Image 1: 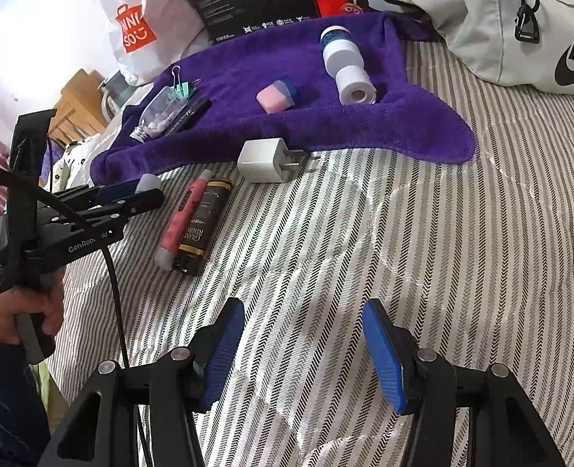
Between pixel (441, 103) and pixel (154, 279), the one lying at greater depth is pixel (154, 279).
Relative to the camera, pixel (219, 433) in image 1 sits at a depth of 12 centimetres.
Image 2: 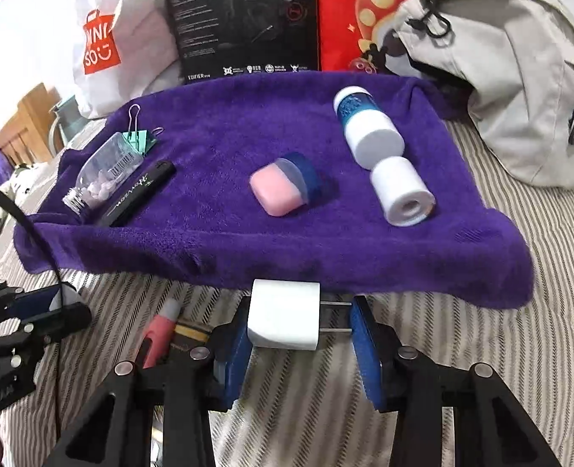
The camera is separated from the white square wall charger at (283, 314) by 10 centimetres.
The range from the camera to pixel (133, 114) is 25 centimetres.
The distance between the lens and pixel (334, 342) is 11 centimetres.
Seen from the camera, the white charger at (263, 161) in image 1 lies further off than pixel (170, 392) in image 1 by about 11 centimetres.
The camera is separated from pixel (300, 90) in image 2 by 23 centimetres.
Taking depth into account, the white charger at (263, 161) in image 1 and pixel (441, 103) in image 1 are 13 centimetres apart.
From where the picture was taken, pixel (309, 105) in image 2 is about 24 centimetres away.
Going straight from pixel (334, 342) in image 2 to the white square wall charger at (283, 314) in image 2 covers 3 centimetres.
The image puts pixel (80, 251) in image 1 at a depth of 14 centimetres.
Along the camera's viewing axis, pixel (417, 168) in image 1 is 16 centimetres out.
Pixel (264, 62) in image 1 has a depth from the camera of 28 centimetres.
